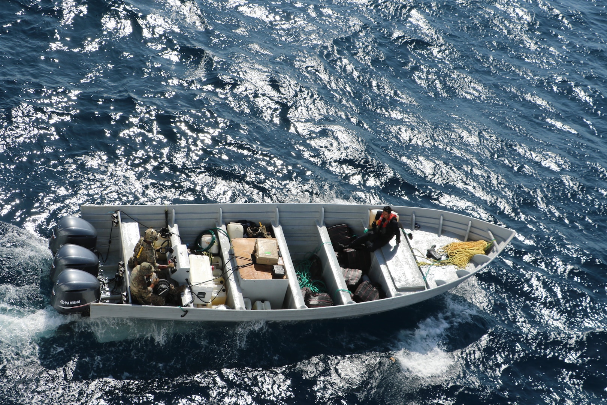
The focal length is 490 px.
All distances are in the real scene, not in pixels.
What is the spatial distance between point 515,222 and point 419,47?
12.5 meters

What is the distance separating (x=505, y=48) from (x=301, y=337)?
22483 millimetres

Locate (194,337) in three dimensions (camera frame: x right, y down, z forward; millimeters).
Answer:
(-2973, 3677, 13203)

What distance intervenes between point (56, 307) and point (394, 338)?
9231 mm

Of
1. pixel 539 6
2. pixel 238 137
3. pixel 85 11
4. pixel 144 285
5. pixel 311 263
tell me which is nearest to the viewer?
pixel 144 285

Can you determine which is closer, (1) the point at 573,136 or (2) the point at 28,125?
(2) the point at 28,125

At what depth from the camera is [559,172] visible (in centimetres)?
2138

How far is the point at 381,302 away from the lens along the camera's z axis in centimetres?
1380

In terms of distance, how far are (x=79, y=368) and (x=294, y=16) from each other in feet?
72.1

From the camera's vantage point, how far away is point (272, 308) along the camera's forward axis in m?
14.3

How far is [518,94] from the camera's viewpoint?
81.8ft

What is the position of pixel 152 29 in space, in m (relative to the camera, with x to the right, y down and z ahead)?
(-7.62, -8.69, 24.44)

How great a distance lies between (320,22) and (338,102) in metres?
7.31

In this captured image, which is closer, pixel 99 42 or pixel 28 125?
pixel 28 125

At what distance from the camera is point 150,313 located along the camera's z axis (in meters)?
12.3

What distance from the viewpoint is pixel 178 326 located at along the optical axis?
1327 centimetres

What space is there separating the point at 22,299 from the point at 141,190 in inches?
218

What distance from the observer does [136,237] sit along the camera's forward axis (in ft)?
45.5

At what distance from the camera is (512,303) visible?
1614cm

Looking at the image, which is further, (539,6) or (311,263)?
(539,6)

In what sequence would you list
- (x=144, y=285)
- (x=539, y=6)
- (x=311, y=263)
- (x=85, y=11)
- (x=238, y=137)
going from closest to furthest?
(x=144, y=285) < (x=311, y=263) < (x=238, y=137) < (x=85, y=11) < (x=539, y=6)

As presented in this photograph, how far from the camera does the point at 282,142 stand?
20547 millimetres

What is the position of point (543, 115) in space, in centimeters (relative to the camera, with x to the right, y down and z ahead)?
(1187, -429, 2398)
